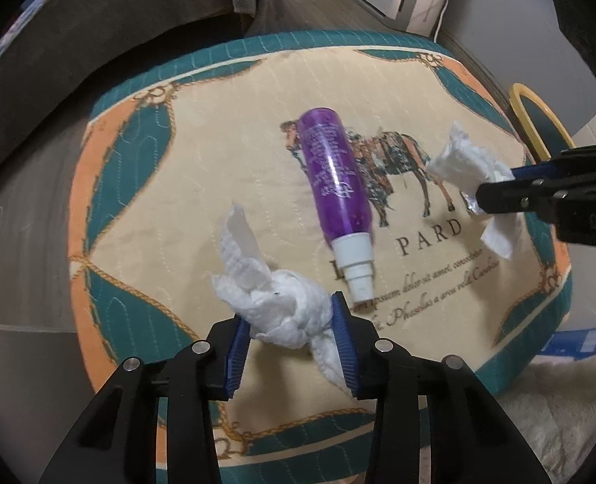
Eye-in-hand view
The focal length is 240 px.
estimated depth of the spot at pixel x=134, y=253	5.6in
spatial distance the spot at pixel x=134, y=253 to the spot at pixel x=151, y=356	2.8in
distance from the spot at pixel x=210, y=347 to the spot at pixel x=225, y=124	6.6in
distance from camera to the spot at pixel x=214, y=208	6.0in
the spot at pixel x=151, y=356 camera range	4.8in
viewer distance to the spot at pixel x=108, y=149	6.3in
line length the spot at pixel x=207, y=168 to the spot at pixel x=108, y=149	4.5in
more distant: the spot at pixel x=210, y=347 or the spot at pixel x=225, y=124	the spot at pixel x=225, y=124
